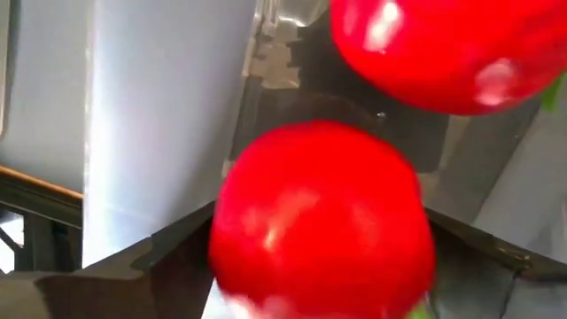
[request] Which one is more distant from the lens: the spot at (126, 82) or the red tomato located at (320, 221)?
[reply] The spot at (126, 82).
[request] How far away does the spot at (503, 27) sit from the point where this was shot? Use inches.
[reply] About 2.4 inches.
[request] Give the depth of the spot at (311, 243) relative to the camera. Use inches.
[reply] About 2.7 inches.
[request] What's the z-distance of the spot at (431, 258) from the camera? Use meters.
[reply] About 0.076 meters.
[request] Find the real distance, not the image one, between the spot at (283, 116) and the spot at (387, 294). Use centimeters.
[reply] About 8.2 centimeters.
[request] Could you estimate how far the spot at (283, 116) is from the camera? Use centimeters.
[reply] About 12.7 centimeters.
